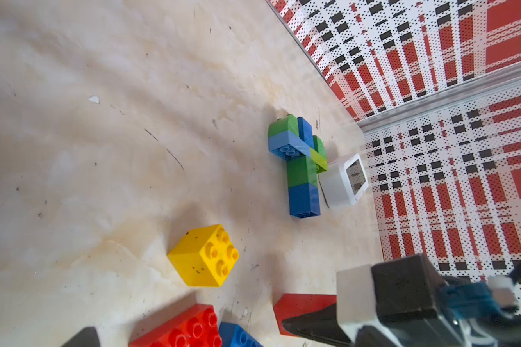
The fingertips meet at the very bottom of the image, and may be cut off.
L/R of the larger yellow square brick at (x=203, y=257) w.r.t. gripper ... left
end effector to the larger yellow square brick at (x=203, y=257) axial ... 3.3 in
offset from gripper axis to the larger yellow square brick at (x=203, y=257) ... left 0.6 in, then down 1.3 in
